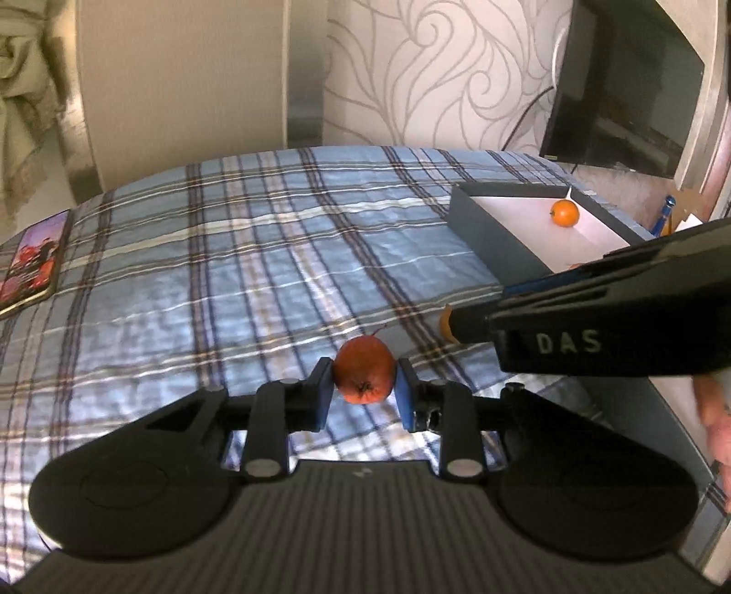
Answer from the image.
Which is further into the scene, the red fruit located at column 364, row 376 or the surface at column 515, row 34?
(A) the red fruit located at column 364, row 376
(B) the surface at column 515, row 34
(B) the surface at column 515, row 34

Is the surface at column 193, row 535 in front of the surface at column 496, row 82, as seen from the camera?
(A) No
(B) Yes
(B) Yes

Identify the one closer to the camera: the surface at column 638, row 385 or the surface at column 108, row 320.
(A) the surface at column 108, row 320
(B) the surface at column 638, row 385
(B) the surface at column 638, row 385

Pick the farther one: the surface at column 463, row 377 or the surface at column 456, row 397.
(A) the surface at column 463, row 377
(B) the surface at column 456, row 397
(A) the surface at column 463, row 377

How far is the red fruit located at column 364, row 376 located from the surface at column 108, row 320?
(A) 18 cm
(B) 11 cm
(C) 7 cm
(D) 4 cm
(A) 18 cm

